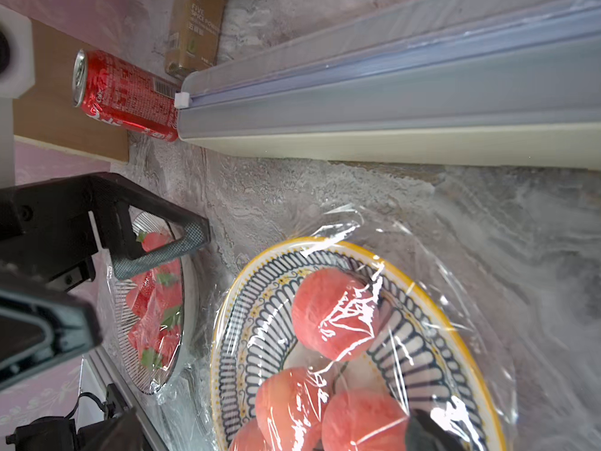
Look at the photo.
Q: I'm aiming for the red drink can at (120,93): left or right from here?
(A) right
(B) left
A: B
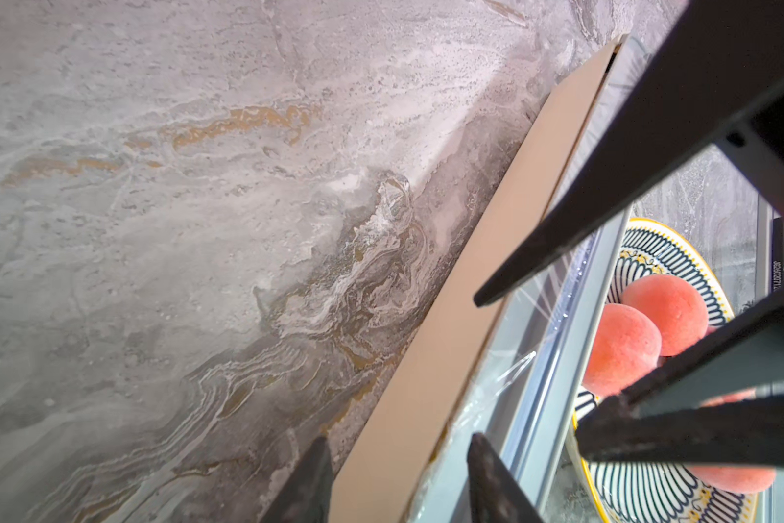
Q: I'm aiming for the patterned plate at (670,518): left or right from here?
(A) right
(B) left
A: A
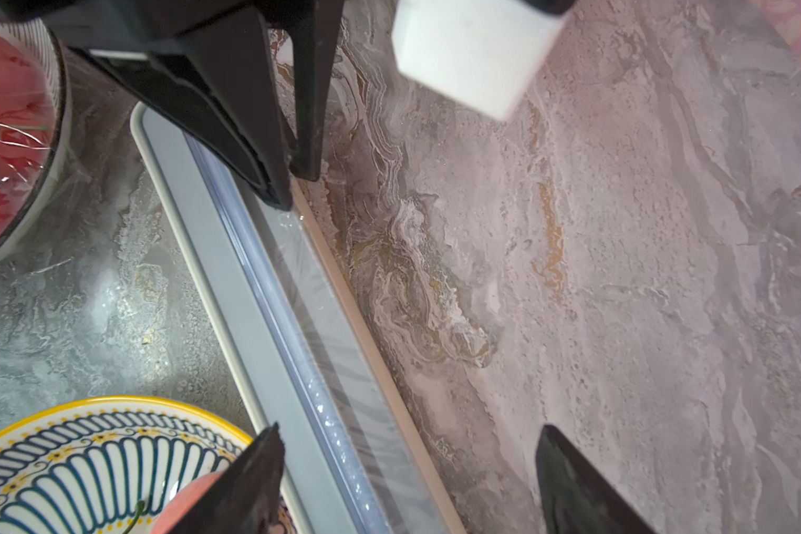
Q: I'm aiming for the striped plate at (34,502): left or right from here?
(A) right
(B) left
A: B
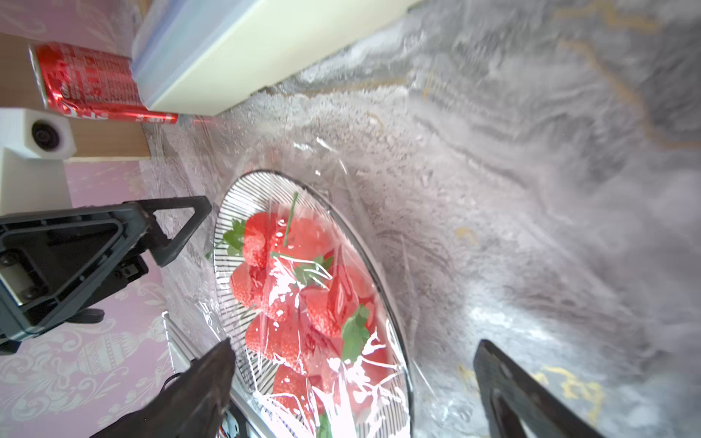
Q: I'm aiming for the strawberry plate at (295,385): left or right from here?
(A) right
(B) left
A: B
